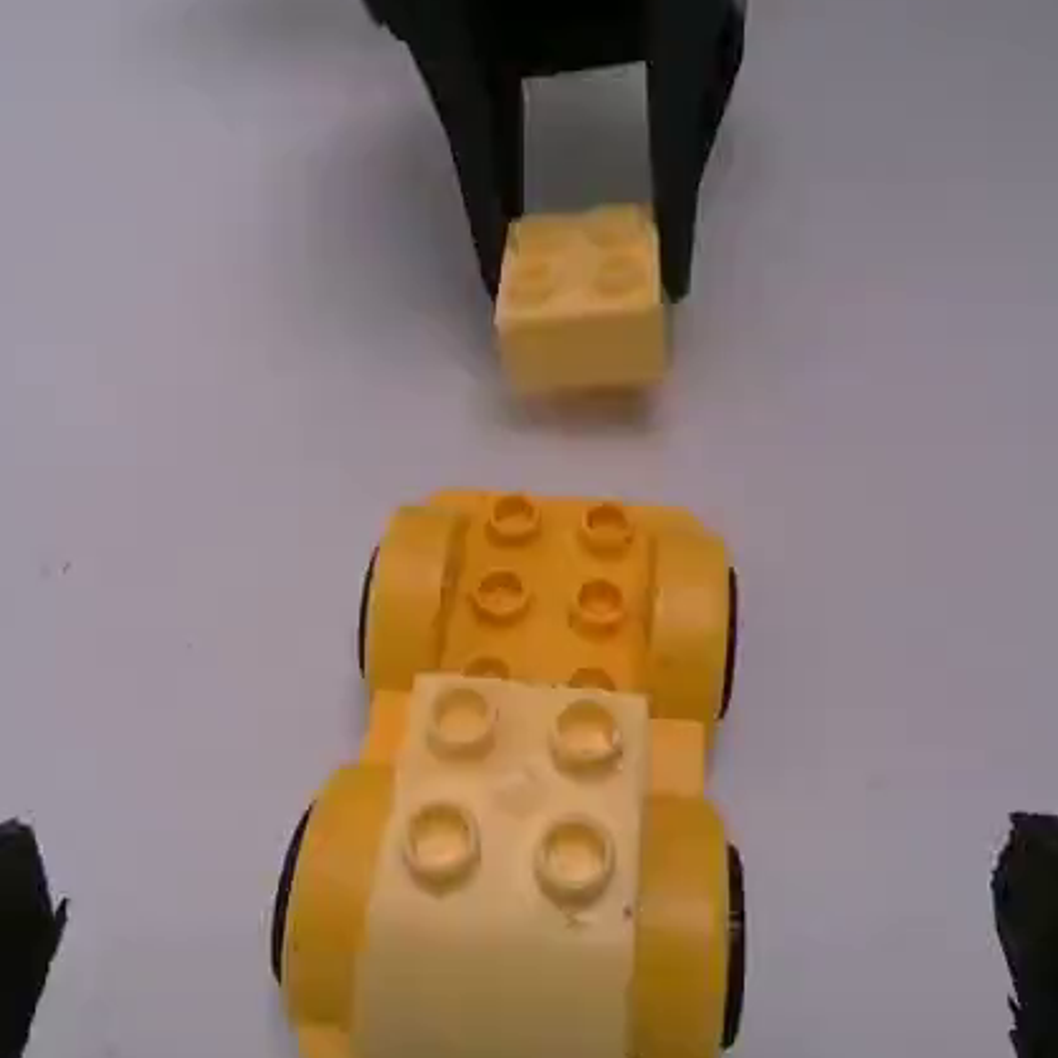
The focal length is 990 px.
Q: Planning a pinch grasp on the yellow block seen at <583, 322>: how wide is it?
A: Approximately 0.03m.
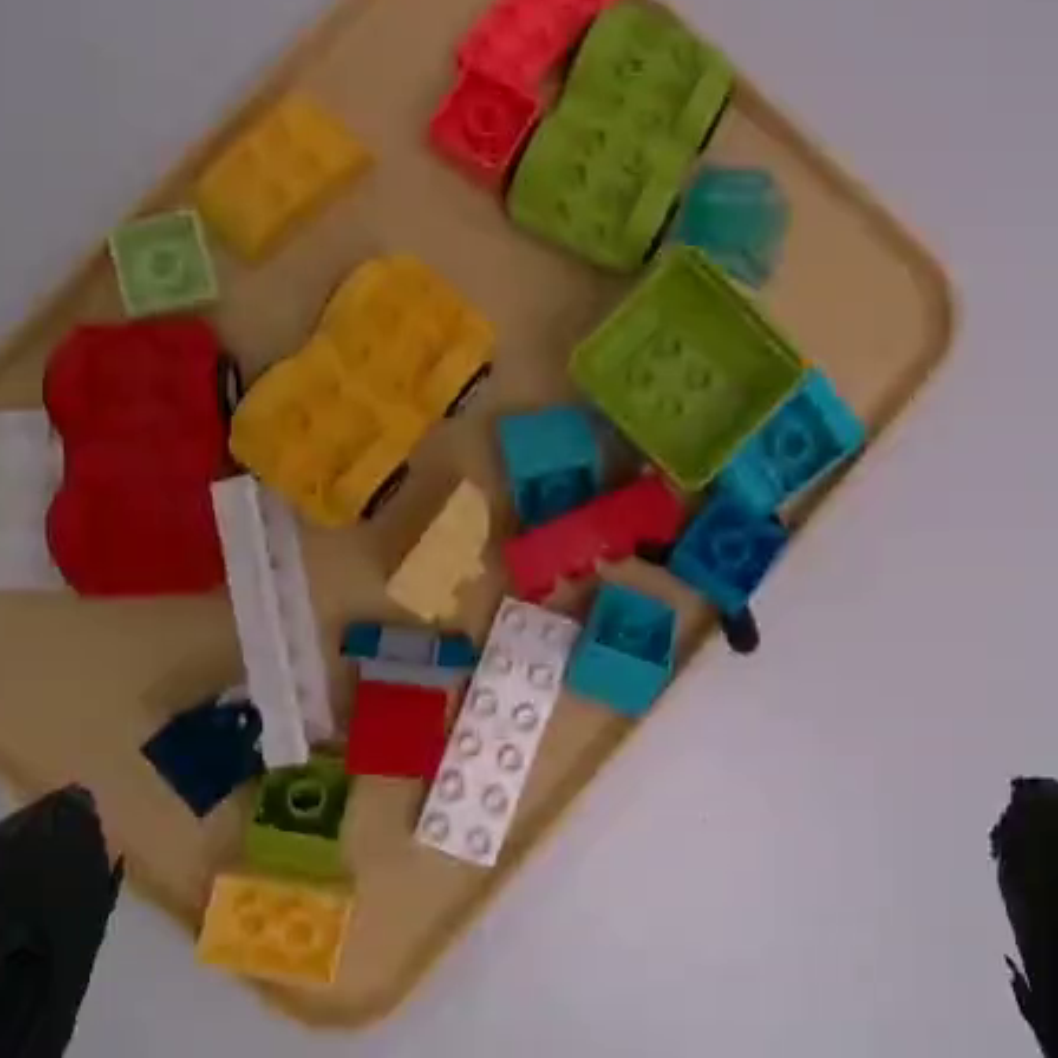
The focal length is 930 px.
Q: Planning a pinch grasp on the white studded block seen at <516, 681>: how wide is it?
A: Approximately 0.03m.
